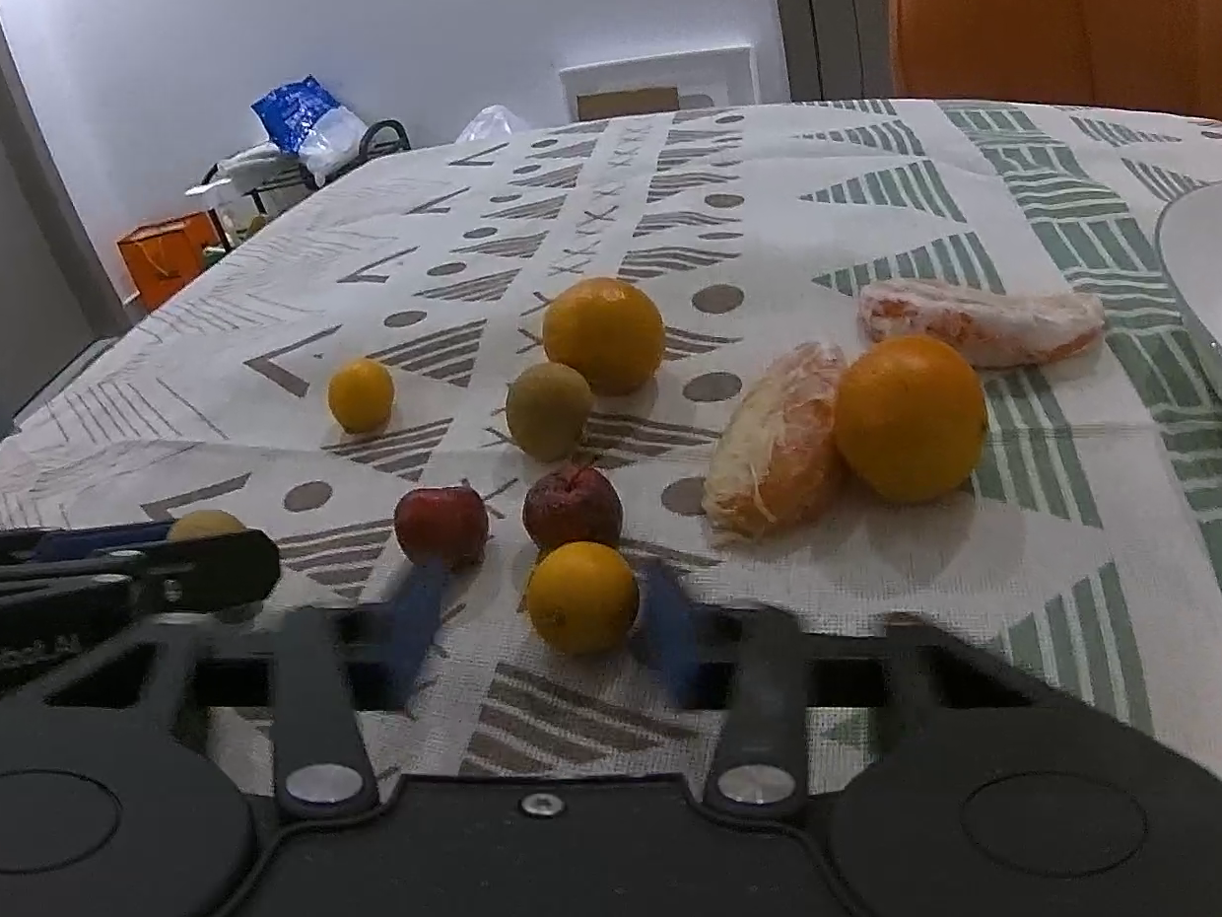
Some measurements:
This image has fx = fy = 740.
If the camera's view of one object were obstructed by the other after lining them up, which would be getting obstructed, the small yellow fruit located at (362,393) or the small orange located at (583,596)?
The small yellow fruit.
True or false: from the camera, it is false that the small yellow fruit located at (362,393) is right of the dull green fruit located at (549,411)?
True.
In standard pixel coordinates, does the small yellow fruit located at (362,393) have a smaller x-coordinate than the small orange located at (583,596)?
Yes.
